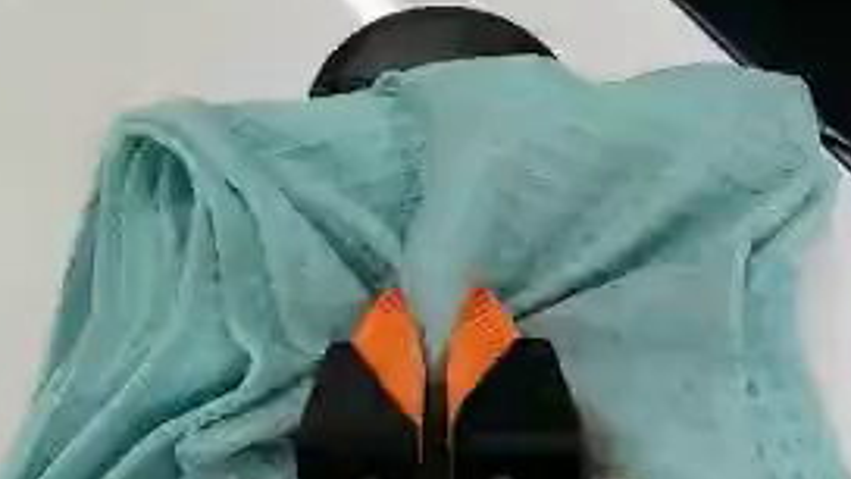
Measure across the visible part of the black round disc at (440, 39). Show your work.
Physical size: about 7.0 cm
Edges: (324, 60), (521, 25)
Size in the image = sqrt((521 - 324)^2 + (60 - 25)^2) = 200 px
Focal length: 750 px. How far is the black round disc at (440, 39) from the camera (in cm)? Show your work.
Depth = focal length * physical size / size in the image = 750 * 7.0 / 200 = 26.2 cm
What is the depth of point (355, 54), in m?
0.26
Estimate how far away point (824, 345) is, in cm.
20.9
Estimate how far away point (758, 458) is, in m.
0.18
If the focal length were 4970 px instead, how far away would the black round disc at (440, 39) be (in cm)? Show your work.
Depth = focal length * physical size / size in the image = 4970 * 7.0 / 200 = 173.9 cm
